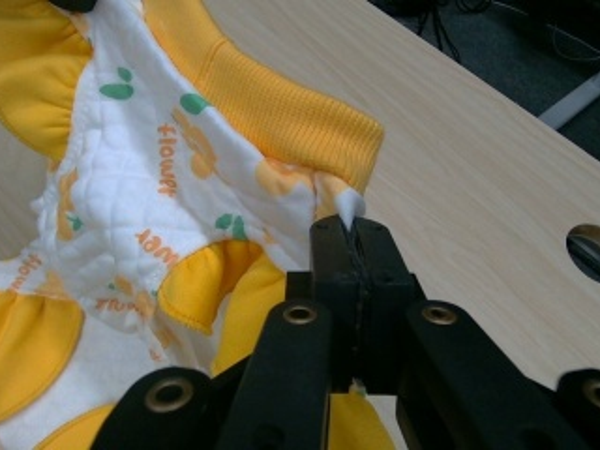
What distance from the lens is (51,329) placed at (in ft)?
0.73

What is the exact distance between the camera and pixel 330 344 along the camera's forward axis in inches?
2.52

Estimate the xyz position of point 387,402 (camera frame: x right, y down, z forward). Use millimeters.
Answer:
(49, 99, 225)

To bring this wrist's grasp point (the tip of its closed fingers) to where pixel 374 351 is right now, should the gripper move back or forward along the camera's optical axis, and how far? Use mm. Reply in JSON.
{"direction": "back", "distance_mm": 36}

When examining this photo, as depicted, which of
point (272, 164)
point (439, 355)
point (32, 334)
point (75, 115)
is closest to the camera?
point (439, 355)

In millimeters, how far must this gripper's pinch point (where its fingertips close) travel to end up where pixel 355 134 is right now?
32

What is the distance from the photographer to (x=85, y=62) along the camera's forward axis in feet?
0.54

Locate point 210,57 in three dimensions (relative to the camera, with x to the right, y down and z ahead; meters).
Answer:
(-0.026, -0.049, 0.120)

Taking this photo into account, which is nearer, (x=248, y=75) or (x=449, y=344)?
(x=449, y=344)

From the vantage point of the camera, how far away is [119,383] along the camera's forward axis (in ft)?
0.71

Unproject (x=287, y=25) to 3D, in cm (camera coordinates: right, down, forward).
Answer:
(-1.2, -19.2, 39.0)

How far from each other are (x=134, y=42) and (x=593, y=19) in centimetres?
181.9

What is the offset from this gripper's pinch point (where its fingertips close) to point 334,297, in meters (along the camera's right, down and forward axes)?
(-0.005, 0.007, -0.037)

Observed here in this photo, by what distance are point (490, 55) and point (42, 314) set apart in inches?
60.33

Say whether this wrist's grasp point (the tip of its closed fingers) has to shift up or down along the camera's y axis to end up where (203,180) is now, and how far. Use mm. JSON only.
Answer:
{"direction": "up", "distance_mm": 20}

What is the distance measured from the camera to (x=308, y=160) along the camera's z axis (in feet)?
0.33

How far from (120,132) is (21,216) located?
16.7 centimetres

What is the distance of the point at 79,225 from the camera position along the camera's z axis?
14.4 centimetres

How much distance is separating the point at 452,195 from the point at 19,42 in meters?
0.27

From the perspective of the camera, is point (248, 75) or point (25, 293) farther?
point (25, 293)

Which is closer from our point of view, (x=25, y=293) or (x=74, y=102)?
(x=74, y=102)

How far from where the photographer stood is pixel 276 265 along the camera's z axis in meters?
0.12

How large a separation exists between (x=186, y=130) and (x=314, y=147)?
0.05 metres

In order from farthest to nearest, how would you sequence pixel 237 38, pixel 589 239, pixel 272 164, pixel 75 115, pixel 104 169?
pixel 237 38
pixel 589 239
pixel 75 115
pixel 104 169
pixel 272 164

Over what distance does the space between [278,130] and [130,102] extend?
7.7 centimetres

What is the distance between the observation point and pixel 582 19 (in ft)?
4.70

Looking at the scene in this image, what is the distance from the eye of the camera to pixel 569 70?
1366 millimetres
